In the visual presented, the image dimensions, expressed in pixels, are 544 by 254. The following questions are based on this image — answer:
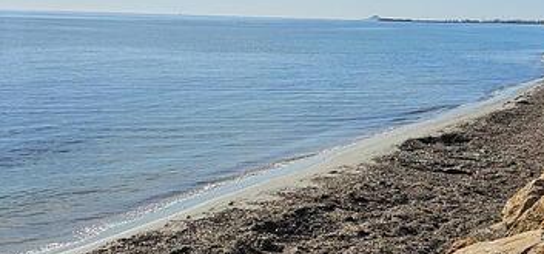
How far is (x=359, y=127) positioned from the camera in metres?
24.9

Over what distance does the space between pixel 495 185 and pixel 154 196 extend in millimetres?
5650

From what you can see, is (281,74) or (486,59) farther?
(486,59)

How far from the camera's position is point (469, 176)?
47.2ft

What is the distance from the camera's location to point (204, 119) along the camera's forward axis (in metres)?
26.7

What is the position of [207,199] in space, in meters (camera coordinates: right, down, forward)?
(-1.05, 1.18, 14.24)

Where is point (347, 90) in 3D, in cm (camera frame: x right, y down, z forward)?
(337, -165, 3865)

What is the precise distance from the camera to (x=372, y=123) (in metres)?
25.7

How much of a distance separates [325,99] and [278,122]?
829 cm

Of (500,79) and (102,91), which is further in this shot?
(500,79)

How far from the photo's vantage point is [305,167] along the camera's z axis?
1717 cm

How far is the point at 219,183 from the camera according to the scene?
628 inches

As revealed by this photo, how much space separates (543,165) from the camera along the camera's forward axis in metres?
14.8

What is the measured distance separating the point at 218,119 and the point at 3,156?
835 centimetres

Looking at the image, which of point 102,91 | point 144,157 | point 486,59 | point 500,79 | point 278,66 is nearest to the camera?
point 144,157

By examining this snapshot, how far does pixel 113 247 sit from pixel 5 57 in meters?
60.5

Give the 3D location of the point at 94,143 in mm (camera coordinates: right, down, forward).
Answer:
(-4326, 409, 21428)

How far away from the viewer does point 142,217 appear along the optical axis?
1315 centimetres

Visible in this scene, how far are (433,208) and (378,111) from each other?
58.1ft

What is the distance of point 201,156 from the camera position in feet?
63.7

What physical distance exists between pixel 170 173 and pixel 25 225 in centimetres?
476

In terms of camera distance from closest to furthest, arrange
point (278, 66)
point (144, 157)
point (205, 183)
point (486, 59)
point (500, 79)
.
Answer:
point (205, 183)
point (144, 157)
point (500, 79)
point (278, 66)
point (486, 59)
